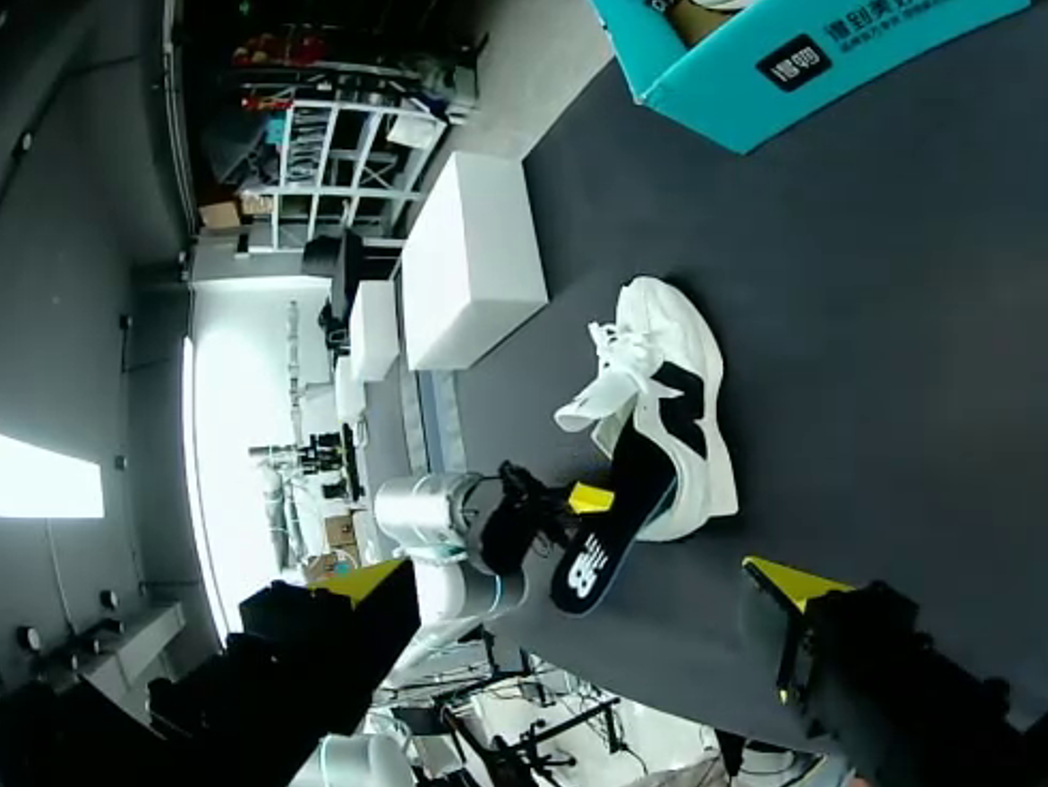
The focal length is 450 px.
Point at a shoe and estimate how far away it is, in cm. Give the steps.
Location: (659, 379)
Endpoints: (598, 323), (731, 515)
Apparent size = √((731 − 598)² + (515 − 323)²) = 234 px
Real size ≈ 25.5 cm
Distance from the camera = focal length × real size ÷ apparent size = 450 × 25.5 ÷ 234 = 49.0 cm
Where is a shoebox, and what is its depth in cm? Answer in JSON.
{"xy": [668, 48], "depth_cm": 39.5}
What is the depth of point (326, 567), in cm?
366.2
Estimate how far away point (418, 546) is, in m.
0.571
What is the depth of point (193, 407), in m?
3.410
